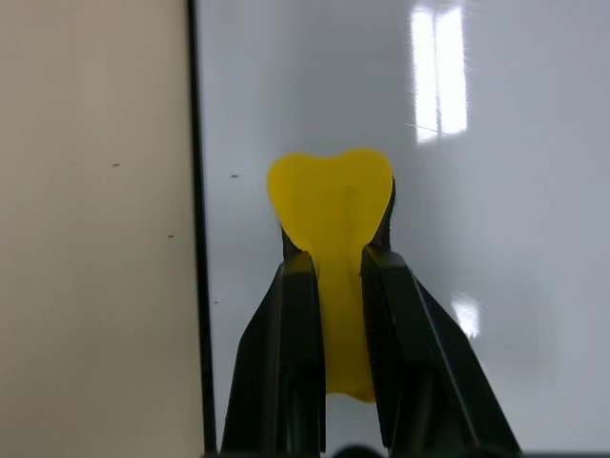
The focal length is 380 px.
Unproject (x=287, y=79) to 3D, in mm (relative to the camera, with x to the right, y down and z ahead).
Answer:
(-5, -54, 136)

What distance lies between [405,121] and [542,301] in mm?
76

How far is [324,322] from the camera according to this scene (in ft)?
0.309

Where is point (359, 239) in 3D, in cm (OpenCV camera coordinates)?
(1.5, 0.3, 9.8)

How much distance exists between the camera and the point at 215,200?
0.440 feet

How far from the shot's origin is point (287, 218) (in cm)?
10.0

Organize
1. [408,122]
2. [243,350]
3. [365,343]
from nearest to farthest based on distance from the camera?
[243,350] < [365,343] < [408,122]

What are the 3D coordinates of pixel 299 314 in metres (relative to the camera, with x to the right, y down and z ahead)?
(0.000, 0.016, 0.068)

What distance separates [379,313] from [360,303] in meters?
0.019

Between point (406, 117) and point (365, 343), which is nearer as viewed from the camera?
point (365, 343)

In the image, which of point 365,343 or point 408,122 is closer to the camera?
point 365,343

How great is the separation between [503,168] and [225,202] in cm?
9.6

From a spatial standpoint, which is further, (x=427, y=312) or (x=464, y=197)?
(x=464, y=197)

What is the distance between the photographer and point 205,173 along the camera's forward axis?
0.135 metres

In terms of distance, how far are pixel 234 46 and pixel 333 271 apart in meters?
0.094

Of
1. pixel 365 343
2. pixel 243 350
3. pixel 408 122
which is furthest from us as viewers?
pixel 408 122

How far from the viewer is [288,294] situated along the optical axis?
0.240 ft

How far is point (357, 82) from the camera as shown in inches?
5.24

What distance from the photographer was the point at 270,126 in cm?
13.6

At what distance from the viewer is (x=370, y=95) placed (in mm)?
132

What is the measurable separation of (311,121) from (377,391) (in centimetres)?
9.2

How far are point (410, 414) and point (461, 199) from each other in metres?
0.082

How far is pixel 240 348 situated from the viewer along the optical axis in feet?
0.224
